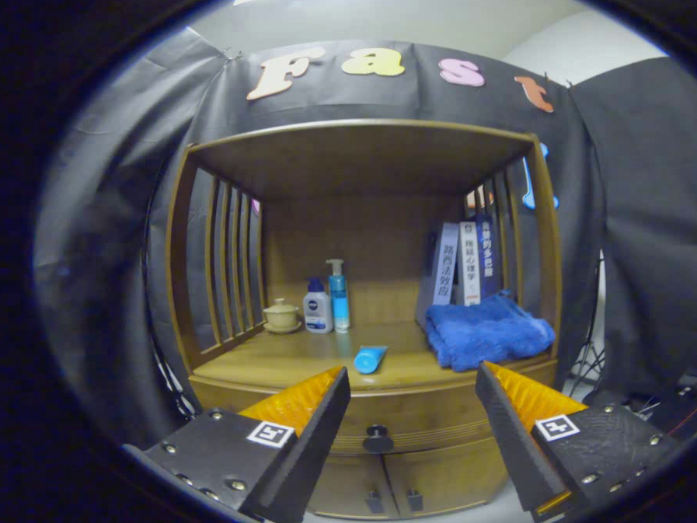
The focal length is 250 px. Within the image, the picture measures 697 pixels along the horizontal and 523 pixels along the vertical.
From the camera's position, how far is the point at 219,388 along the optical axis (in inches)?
10.88

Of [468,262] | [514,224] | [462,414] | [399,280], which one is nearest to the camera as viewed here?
[462,414]

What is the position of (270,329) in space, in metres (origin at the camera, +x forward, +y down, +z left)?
(0.548, 0.173, 0.187)

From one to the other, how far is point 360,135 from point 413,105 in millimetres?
540

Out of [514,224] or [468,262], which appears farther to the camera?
[468,262]

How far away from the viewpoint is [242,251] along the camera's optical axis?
56.0 cm

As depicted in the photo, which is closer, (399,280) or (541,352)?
(541,352)

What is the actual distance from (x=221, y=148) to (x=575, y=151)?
1.208 meters

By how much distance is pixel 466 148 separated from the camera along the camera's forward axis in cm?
35.8

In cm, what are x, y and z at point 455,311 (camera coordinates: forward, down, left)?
(38.1, 9.4, -17.2)

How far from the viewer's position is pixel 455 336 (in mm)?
294

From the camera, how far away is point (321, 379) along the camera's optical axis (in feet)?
0.410

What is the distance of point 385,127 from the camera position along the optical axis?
1.037 feet

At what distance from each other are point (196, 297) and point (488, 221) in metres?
0.801

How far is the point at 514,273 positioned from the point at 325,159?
1.363ft

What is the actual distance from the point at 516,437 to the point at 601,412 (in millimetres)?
36

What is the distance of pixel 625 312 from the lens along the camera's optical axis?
534 mm

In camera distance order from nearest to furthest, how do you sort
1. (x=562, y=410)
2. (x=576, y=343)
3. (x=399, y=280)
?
(x=562, y=410)
(x=399, y=280)
(x=576, y=343)

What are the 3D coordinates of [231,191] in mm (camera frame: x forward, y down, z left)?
(488, -168, 261)

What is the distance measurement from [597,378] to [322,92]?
1877mm

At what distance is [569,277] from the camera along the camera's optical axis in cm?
64.4

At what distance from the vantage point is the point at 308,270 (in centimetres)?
65.7

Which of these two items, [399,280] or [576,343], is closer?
[399,280]
